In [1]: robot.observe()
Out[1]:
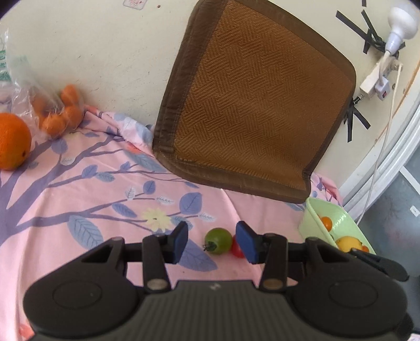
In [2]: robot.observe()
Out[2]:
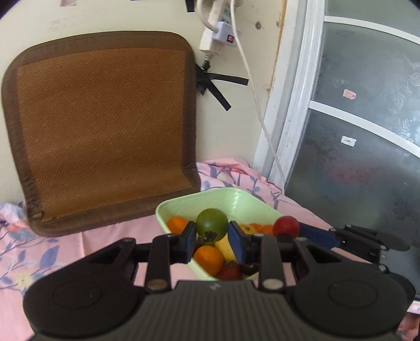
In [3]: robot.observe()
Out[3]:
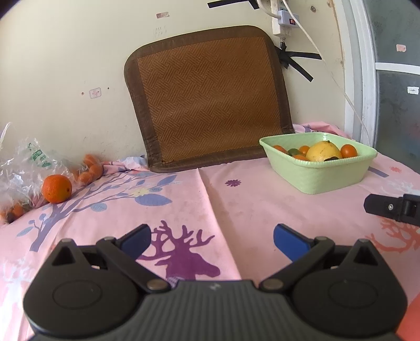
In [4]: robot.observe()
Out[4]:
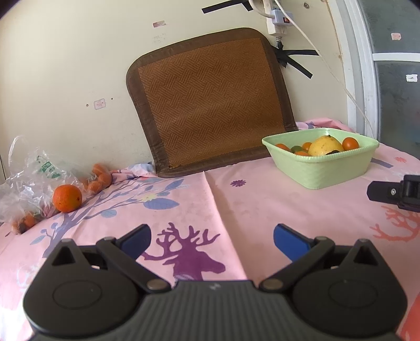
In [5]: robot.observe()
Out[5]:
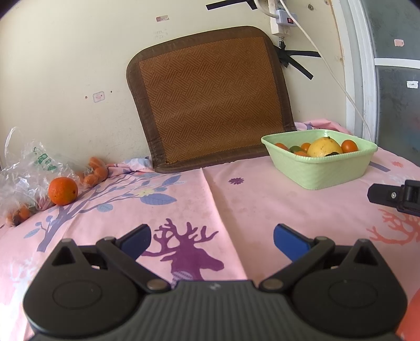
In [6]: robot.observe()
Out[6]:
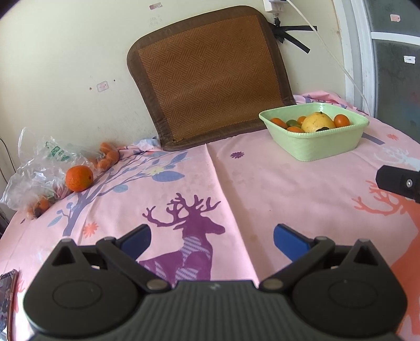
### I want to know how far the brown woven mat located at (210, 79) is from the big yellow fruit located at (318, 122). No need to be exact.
From the brown woven mat located at (210, 79) to the big yellow fruit located at (318, 122) it is 30 cm.

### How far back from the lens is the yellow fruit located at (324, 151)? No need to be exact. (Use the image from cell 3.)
The distance from the camera to the yellow fruit located at (324, 151) comes out to 26 cm.

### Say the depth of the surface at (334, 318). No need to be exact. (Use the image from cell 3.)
In camera coordinates, the surface at (334, 318) has a depth of 4 cm.

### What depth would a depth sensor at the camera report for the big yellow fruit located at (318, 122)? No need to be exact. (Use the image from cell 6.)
The camera is separated from the big yellow fruit located at (318, 122) by 27 cm.

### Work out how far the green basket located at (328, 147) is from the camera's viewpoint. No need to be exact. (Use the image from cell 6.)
The green basket located at (328, 147) appears at a camera distance of 26 cm.

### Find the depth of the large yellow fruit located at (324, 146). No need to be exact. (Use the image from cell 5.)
In camera coordinates, the large yellow fruit located at (324, 146) has a depth of 26 cm.

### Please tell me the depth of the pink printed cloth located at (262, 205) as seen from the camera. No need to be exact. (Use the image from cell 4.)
The z-distance from the camera to the pink printed cloth located at (262, 205) is 25 cm.

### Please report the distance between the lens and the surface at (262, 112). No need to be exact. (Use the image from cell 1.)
The surface at (262, 112) sits 33 cm from the camera.

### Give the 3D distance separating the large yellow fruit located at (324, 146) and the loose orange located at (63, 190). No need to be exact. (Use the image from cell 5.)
The large yellow fruit located at (324, 146) and the loose orange located at (63, 190) sit about 49 cm from each other.

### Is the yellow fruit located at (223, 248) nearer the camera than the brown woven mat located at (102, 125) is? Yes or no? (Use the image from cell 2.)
Yes

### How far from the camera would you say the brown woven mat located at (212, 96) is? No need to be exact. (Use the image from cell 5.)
The range from the camera to the brown woven mat located at (212, 96) is 45 cm.

